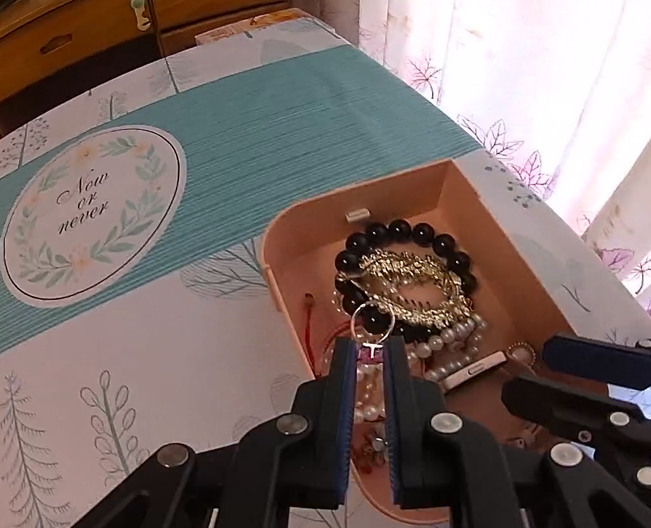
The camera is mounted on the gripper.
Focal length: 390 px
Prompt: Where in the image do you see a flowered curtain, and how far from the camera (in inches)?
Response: x=603, y=33, 9.6in

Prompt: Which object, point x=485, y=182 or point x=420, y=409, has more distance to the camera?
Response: Point x=485, y=182.

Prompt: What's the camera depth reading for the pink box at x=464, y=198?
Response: 9.0in.

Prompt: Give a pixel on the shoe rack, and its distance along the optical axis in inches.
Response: Not in frame.

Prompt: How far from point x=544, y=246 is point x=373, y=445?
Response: 7.2in.

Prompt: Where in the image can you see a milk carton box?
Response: Not in this picture.

